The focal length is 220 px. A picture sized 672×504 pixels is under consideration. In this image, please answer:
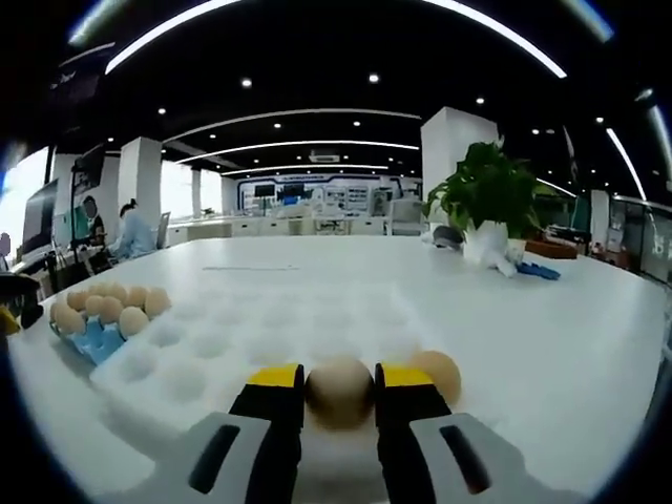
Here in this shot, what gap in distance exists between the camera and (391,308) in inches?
12.03

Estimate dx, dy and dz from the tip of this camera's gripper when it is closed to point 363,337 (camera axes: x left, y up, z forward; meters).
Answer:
(-0.015, -0.028, 0.101)

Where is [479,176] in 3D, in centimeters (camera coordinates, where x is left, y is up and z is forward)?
(-35.1, 21.1, 44.9)

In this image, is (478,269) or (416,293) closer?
(416,293)

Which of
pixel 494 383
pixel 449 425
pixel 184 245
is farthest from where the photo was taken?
pixel 184 245

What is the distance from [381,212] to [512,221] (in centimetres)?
313.9

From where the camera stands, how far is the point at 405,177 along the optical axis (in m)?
5.691

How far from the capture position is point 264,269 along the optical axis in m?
0.510

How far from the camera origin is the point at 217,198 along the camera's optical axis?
5526mm

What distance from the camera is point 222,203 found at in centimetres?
553.4

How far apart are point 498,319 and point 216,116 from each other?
475.8cm

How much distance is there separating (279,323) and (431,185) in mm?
3842

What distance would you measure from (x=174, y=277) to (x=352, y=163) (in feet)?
19.587

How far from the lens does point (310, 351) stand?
7.87 inches

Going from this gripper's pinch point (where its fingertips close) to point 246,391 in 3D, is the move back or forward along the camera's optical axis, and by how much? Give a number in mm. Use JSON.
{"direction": "back", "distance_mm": 57}

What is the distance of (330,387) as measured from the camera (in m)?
0.093

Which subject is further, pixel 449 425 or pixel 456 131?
pixel 456 131

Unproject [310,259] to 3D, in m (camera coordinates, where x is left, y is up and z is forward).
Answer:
(0.080, 0.002, 0.606)

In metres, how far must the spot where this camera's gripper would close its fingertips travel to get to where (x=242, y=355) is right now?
0.121

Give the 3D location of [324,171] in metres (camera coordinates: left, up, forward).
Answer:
(0.398, 2.427, 5.704)

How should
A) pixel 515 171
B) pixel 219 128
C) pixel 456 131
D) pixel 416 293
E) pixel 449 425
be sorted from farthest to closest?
pixel 219 128 > pixel 456 131 > pixel 515 171 > pixel 416 293 > pixel 449 425

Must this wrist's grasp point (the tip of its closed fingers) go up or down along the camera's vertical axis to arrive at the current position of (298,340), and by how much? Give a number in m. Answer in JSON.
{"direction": "down", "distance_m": 0.028}

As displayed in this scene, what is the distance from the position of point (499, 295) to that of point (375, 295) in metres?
0.240

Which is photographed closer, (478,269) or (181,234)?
(478,269)

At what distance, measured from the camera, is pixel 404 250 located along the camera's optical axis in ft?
2.508

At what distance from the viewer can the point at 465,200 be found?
481 mm

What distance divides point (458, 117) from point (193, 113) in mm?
4567
